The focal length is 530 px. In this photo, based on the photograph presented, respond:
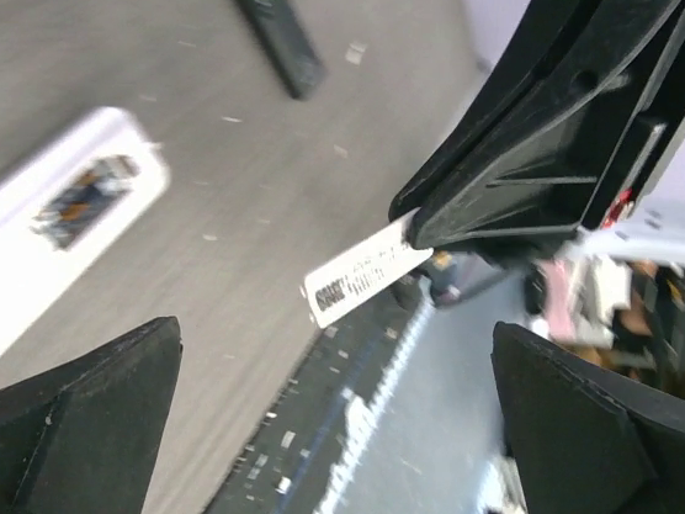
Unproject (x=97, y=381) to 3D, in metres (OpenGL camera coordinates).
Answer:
(-0.046, -0.023, -0.099)

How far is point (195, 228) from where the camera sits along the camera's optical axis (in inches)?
12.43

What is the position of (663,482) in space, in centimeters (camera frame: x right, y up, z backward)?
(4.2, -3.0, -6.9)

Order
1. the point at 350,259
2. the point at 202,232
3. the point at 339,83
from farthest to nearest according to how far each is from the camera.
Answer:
the point at 339,83 → the point at 202,232 → the point at 350,259

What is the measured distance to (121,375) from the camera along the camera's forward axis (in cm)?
11.0

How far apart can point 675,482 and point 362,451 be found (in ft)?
1.441

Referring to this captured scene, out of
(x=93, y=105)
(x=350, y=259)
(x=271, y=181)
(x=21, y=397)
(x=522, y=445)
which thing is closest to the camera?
(x=21, y=397)

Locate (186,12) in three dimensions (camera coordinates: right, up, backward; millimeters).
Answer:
(-89, 140, -305)

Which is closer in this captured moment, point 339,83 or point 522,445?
point 522,445

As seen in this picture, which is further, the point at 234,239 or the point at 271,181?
the point at 271,181

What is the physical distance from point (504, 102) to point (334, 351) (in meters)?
0.288

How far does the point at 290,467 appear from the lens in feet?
1.293

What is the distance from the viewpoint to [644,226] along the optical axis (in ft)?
1.474

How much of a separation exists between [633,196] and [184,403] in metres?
0.257

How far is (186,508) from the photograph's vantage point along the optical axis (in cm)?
31.6

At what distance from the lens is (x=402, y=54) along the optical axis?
1.722 feet

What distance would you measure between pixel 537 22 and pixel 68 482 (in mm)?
198

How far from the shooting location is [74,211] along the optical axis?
23.4cm

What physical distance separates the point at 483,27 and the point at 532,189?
0.564 metres

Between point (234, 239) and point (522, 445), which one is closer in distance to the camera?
point (522, 445)

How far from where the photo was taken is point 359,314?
469mm

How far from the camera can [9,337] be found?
0.701 feet

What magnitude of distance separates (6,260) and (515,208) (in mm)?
206
